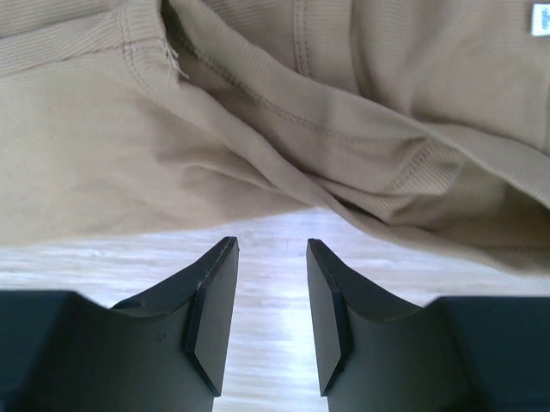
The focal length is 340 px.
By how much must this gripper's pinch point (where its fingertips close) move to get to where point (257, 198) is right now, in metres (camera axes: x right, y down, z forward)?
(-0.007, -0.022, 0.025)

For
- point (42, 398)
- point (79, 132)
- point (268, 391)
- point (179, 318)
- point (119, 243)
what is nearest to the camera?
point (42, 398)

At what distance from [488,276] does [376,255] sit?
63mm

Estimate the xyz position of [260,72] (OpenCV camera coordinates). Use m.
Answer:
(-0.007, -0.057, 0.144)

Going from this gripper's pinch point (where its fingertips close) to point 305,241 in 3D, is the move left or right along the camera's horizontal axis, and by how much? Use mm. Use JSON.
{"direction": "right", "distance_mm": 19}

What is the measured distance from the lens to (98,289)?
22.6 cm

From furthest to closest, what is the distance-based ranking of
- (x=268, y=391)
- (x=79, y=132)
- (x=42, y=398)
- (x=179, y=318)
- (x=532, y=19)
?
1. (x=268, y=391)
2. (x=79, y=132)
3. (x=532, y=19)
4. (x=179, y=318)
5. (x=42, y=398)

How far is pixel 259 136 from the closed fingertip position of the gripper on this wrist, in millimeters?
50

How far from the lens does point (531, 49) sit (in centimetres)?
13.6

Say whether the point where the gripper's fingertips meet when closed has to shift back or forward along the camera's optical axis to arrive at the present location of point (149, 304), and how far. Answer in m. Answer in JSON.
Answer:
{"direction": "back", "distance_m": 0.076}

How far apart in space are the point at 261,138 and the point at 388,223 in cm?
7.6

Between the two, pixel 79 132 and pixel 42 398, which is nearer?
pixel 42 398

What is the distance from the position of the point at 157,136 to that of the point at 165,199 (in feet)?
0.111

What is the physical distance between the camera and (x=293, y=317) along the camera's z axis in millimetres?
216

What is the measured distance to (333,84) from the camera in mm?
150

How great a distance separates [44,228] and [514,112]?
0.857ft

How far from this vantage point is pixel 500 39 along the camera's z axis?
0.136 m

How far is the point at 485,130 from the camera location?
15.2 cm

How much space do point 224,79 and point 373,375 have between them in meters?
0.134

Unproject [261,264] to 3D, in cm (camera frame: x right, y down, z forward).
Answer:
(-0.9, 3.5, 20.1)

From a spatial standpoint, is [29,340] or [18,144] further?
[18,144]

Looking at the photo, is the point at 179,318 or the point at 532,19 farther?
the point at 532,19

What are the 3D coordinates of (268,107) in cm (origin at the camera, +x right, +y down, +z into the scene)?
(-0.4, -4.5, 15.4)

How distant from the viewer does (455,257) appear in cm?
16.7

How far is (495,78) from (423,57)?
3.2 centimetres

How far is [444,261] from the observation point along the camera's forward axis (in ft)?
0.607

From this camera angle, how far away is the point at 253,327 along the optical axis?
224 millimetres
